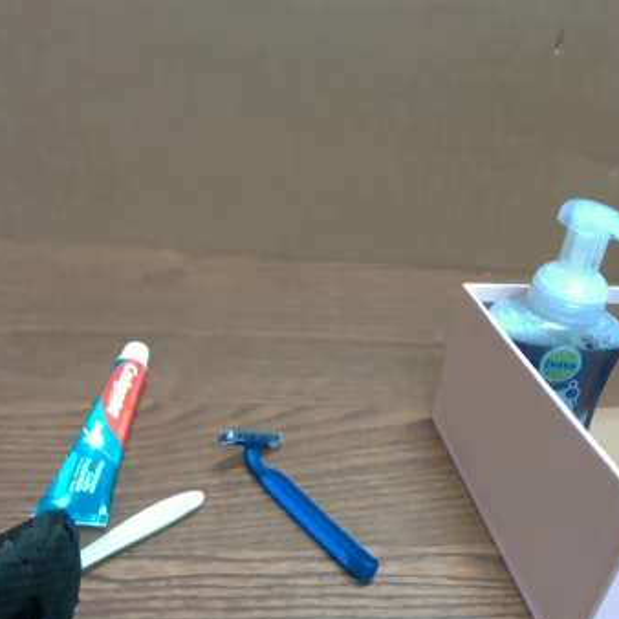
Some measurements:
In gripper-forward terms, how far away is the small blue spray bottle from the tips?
22.4cm

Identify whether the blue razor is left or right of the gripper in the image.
left

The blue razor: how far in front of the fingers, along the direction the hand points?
21.7cm

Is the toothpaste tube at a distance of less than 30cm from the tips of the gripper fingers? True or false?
true

